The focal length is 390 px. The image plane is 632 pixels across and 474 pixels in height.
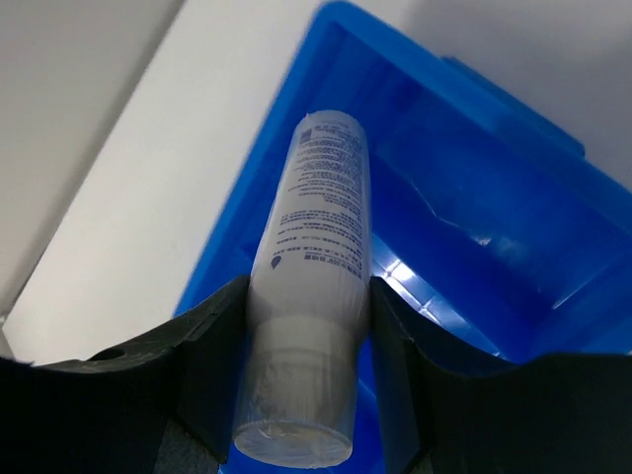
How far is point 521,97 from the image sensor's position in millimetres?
219

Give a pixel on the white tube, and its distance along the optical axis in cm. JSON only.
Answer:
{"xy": [316, 248], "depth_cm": 13.2}

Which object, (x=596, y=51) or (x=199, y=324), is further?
(x=596, y=51)

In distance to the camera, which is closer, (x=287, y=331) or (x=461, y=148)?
(x=287, y=331)

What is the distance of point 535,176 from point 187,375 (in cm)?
21.4

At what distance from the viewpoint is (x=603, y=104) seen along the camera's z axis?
0.200 metres

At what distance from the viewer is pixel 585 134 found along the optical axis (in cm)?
20.6

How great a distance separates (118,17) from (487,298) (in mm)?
377

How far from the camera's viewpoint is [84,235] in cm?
53.6

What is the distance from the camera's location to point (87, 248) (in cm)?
53.8

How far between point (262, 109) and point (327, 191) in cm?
20.0

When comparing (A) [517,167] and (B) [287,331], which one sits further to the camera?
(A) [517,167]

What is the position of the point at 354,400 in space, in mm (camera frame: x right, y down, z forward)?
(8, 48, 112)

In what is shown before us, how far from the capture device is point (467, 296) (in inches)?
9.63

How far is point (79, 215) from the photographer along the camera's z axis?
20.96 inches

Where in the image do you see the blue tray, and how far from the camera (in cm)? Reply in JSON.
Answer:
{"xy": [513, 248], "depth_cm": 23.4}

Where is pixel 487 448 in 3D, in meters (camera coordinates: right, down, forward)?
(0.020, 0.027, 0.048)

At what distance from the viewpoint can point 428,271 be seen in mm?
251

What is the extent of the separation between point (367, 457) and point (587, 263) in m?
0.210
